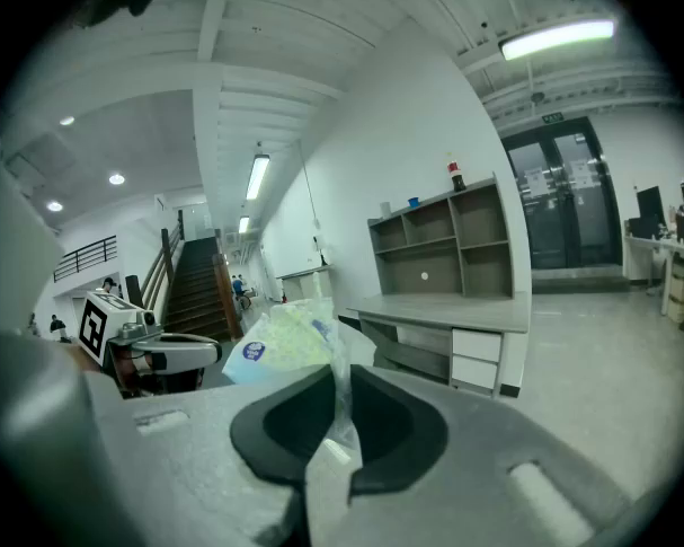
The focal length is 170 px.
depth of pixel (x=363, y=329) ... 46 in
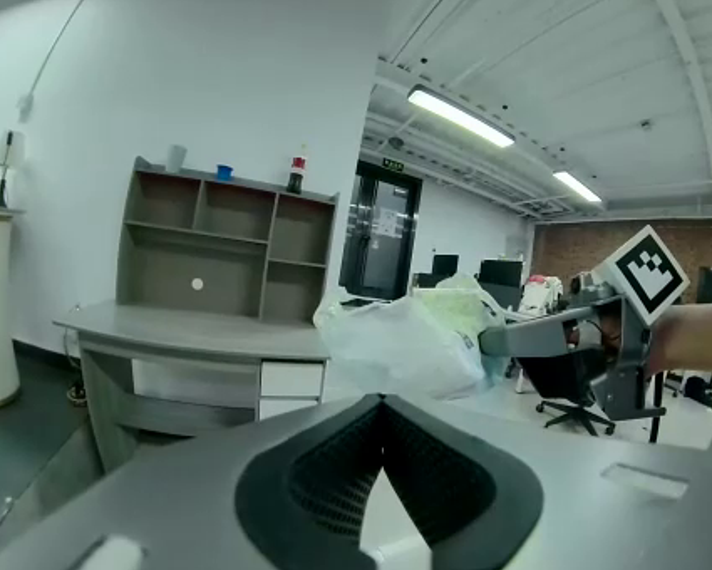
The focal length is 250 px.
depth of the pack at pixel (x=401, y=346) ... 7 in
